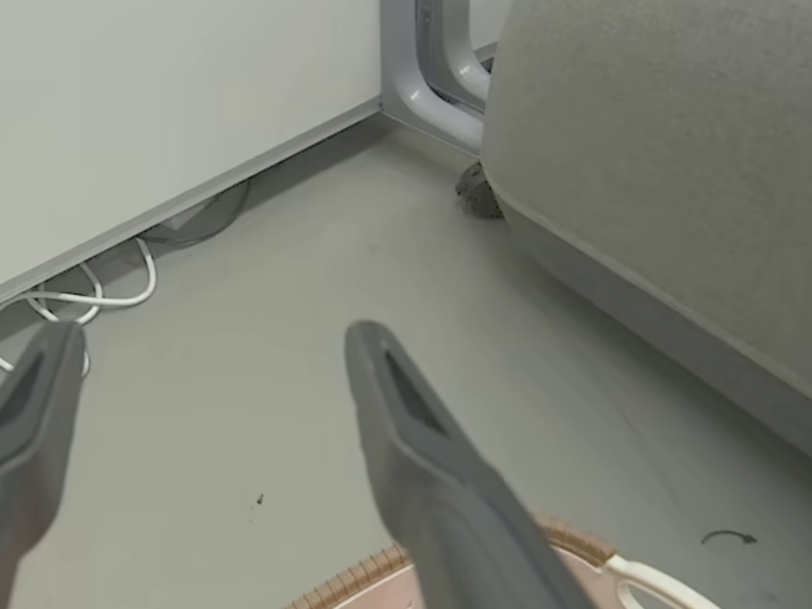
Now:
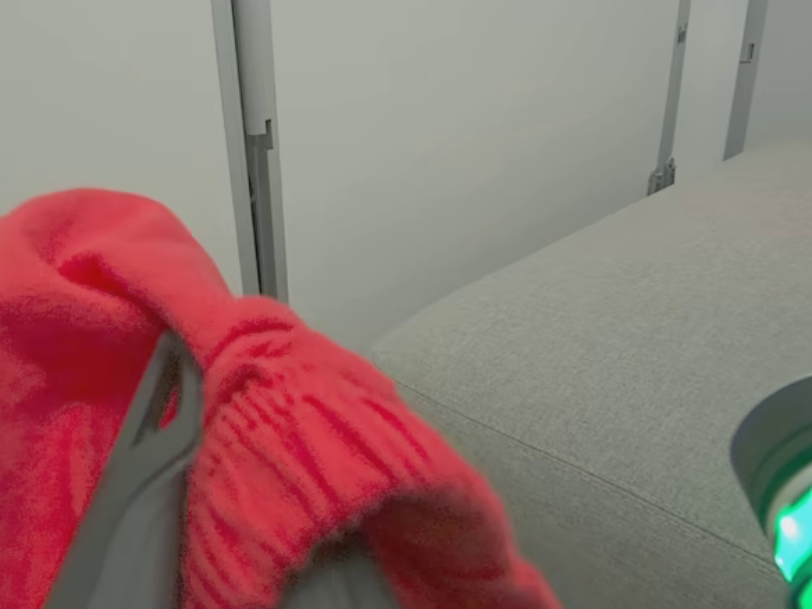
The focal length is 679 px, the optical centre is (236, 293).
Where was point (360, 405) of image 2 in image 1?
moved
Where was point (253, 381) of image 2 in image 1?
moved
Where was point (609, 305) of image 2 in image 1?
out of view
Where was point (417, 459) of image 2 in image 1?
moved
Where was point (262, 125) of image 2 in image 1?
out of view
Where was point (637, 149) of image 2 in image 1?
out of view
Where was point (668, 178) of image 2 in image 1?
out of view
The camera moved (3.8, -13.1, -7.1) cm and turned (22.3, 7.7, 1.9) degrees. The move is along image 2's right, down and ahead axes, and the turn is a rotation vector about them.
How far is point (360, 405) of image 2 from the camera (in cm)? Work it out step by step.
Match in image 1: it moved, so can't triangulate
Depth ≈ 7.7 cm
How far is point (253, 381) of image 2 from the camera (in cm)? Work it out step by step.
Match in image 1: it moved, so can't triangulate
Depth ≈ 8.1 cm
